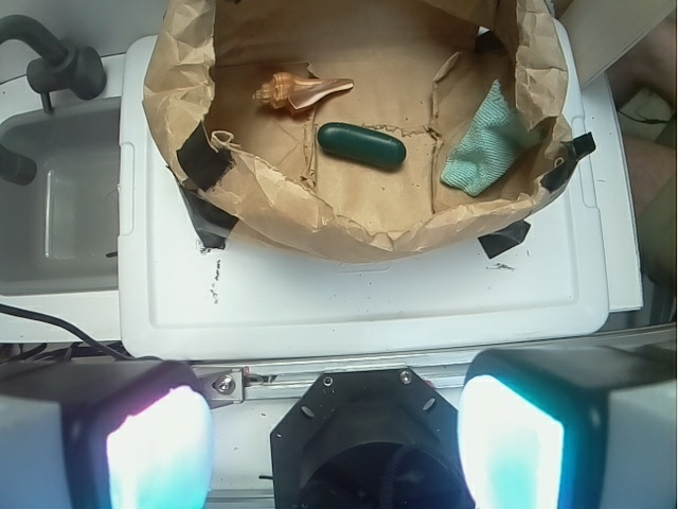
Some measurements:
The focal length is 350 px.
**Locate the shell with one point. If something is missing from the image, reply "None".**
column 300, row 93

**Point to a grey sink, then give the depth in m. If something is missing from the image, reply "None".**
column 52, row 212, 0.356 m

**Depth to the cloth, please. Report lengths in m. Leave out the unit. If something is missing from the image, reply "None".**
0.255

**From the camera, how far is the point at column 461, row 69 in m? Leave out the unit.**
0.290

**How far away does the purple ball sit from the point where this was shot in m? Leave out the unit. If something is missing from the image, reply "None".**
None

